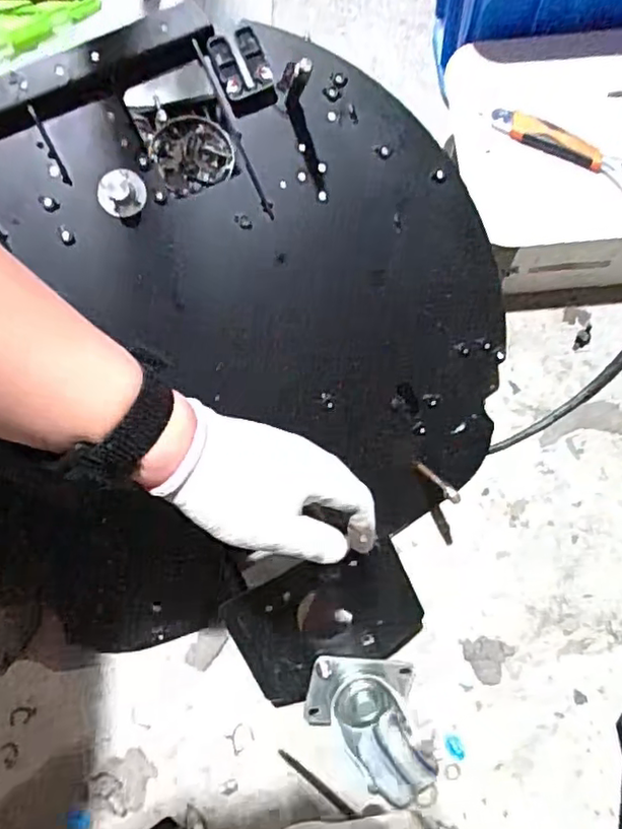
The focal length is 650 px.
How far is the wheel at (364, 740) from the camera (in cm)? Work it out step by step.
Edge pixels: (385, 660), (385, 808)
Actual size ≈ 12.7 cm
Size in the image = 808 - 660 = 148 px
Depth = focal length * actual size / size in the image = 650 * 12.7 / 148 = 55.8 cm
